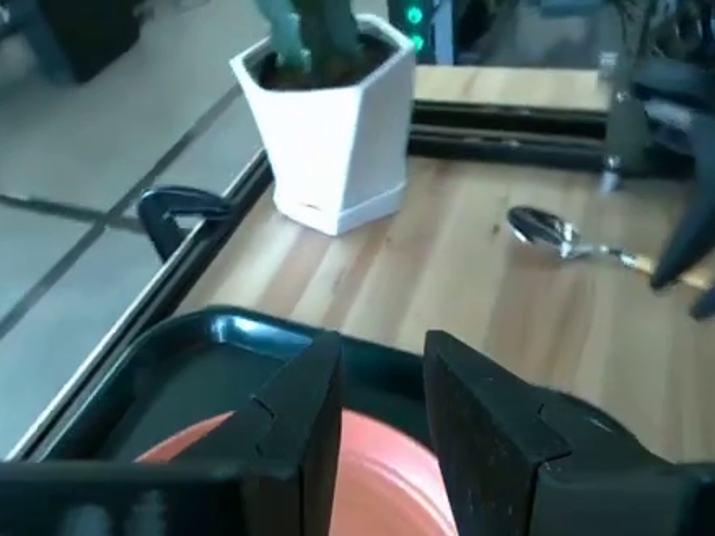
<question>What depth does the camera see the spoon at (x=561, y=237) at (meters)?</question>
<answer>0.42</answer>
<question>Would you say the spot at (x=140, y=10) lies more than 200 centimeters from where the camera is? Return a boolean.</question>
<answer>true</answer>
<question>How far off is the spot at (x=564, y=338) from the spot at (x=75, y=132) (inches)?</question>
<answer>116</answer>
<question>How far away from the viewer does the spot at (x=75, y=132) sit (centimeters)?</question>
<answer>269</answer>
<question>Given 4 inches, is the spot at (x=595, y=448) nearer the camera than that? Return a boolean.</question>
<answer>true</answer>
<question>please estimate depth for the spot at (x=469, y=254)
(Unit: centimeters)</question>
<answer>43</answer>
